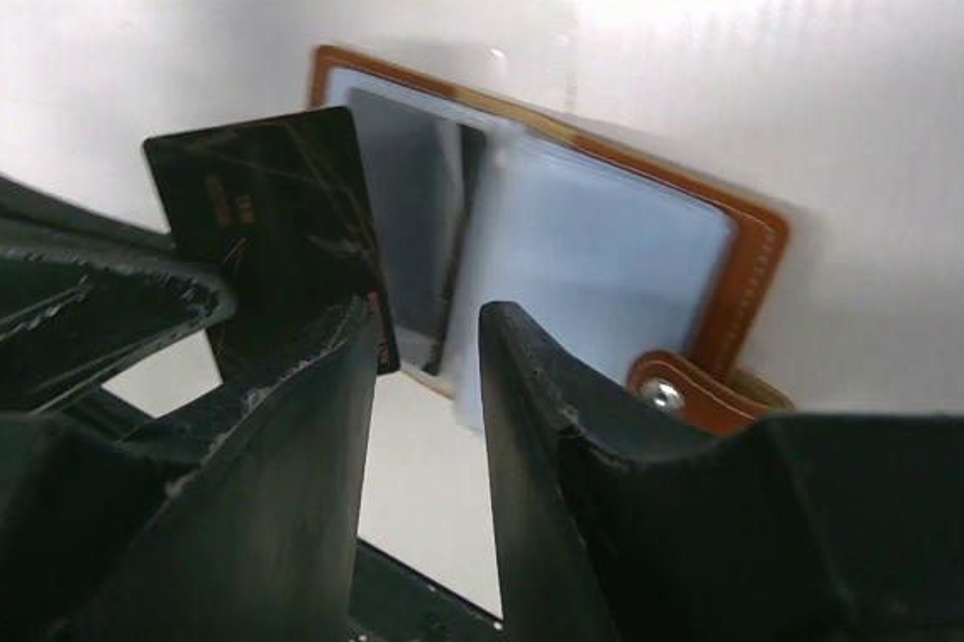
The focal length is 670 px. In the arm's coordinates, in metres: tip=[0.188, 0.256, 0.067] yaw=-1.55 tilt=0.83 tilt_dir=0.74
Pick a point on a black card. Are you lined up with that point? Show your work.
Black card: pixel (263, 197)
Spot straight below the gripper: (538, 254)
Error right in the image ≈ -0.053 m
Error up in the image ≈ 0.019 m
Image right, in the arm's axes = (cos(yaw), sin(yaw)) = (cos(-1.55), sin(-1.55)) = (0.021, -1.000)
Image up, in the arm's axes = (-sin(yaw), cos(yaw)) = (1.000, 0.021)
Move = error right × image right + error up × image up = -0.053 × (0.021, -1.000) + 0.019 × (1.000, 0.021) = (0.018, 0.053) m
New position = tip + move = (0.188, 0.256) + (0.018, 0.053) = (0.206, 0.309) m
Length of the move = √(0.018² + 0.053²) = 0.056 m
Lined up (within 0.02 m)? 0.056 ≥ 0.02, so no
